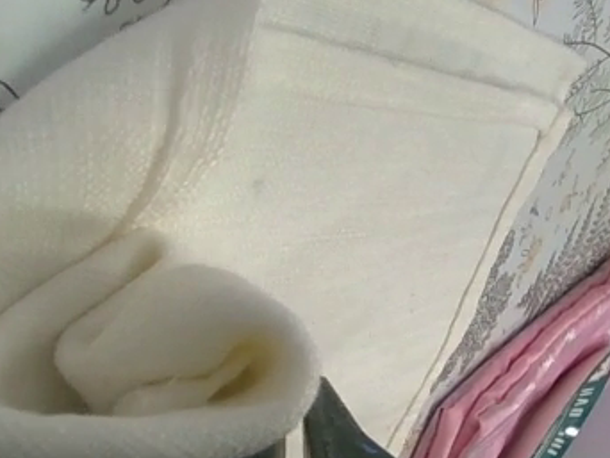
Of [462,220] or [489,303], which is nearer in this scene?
[462,220]

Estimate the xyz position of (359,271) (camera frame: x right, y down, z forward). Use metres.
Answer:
(0.014, 0.011, 0.179)

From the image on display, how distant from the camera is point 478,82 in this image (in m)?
0.180

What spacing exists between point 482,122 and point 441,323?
0.081m

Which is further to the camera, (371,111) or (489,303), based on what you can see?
(489,303)

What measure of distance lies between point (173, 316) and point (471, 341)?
0.206 m

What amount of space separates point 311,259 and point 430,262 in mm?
66

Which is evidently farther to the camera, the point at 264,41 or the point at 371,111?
the point at 371,111

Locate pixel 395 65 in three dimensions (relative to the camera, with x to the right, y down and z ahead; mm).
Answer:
(18, -33, 147)

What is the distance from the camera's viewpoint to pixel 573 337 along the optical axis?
1.174ft

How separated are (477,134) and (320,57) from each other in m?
0.081

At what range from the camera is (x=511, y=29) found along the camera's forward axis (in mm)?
178

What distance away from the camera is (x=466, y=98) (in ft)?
0.589

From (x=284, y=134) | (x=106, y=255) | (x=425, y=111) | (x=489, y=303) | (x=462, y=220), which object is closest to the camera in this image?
(x=106, y=255)

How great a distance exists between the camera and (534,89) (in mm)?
210

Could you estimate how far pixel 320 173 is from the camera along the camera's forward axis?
145 millimetres

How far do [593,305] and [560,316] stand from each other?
0.102ft

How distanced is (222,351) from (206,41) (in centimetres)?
4.7

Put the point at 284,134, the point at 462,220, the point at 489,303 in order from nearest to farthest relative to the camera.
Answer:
the point at 284,134 → the point at 462,220 → the point at 489,303

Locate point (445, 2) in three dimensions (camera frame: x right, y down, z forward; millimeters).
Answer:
(29, -46, 148)

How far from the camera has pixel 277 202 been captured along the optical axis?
0.452ft

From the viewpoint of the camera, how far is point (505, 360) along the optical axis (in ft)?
1.052

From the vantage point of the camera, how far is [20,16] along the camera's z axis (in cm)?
8.1
